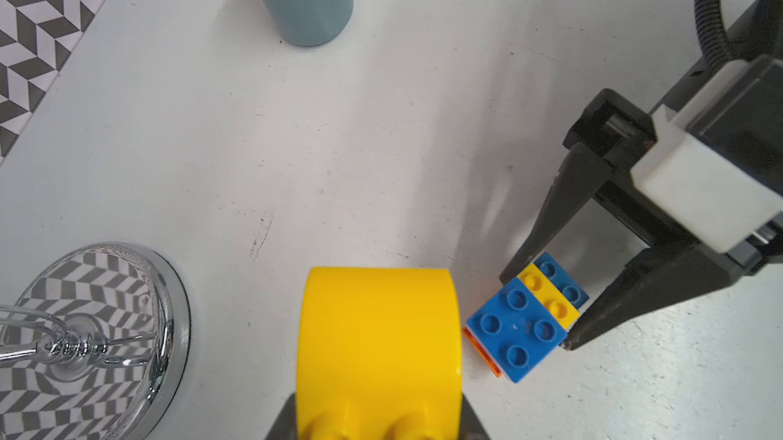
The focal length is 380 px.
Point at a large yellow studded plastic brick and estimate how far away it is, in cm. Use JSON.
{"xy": [378, 350], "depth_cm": 7.3}
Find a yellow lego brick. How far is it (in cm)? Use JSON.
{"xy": [565, 314], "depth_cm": 19.2}
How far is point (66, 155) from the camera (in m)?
0.358
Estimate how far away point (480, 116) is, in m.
0.288
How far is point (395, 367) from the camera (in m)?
0.073
